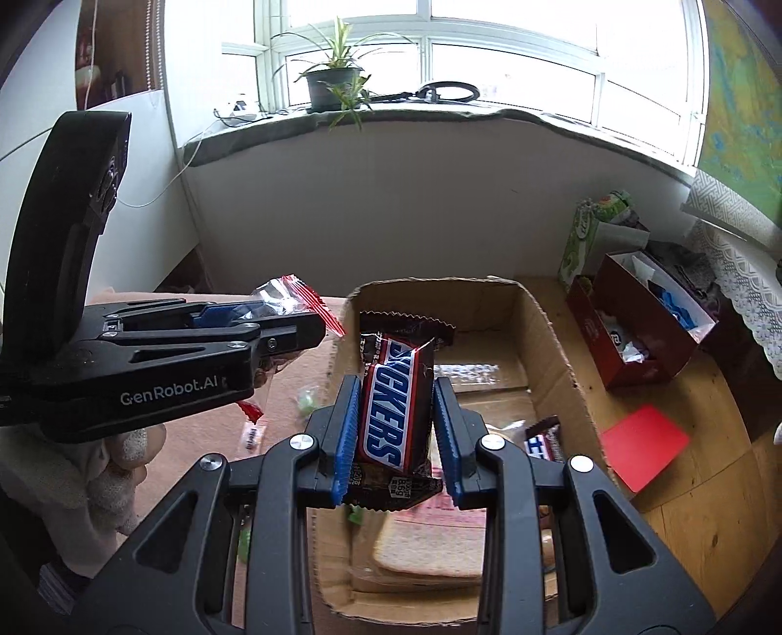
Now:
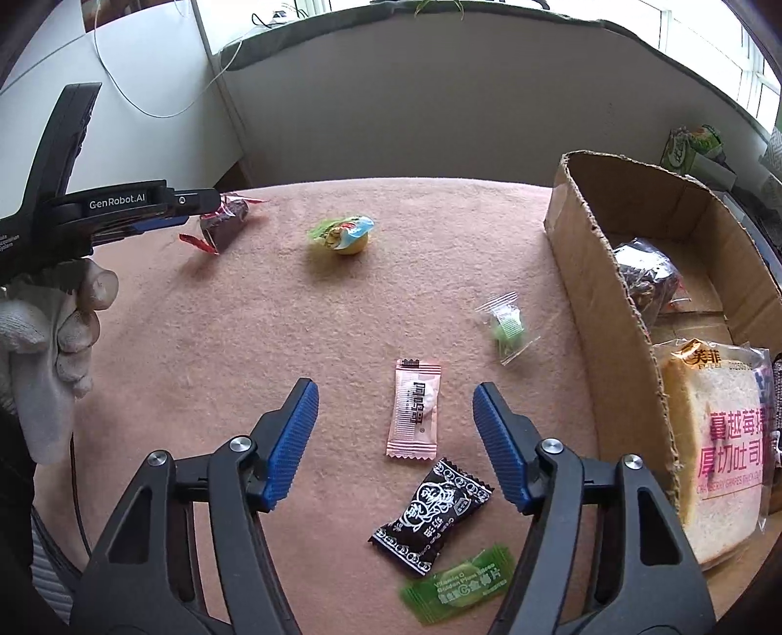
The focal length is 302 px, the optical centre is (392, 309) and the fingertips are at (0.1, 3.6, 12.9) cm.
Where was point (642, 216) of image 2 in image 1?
[457, 315]
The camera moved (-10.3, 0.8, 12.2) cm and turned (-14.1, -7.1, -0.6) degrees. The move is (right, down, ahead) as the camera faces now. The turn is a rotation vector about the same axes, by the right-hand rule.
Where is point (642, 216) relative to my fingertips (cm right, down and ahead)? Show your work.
Match in image 1: (457, 315)
Lens distortion: too large to triangulate
Depth ≈ 16.5 cm
Right of the camera ≈ 19.4 cm
Down from the camera ≈ -7.2 cm
Offset = (right, down, depth) − fingertips = (19.4, -7.2, 16.5) − (0.1, 3.6, 12.9) = (19.3, -10.8, 3.6) cm
Between the fingers? no
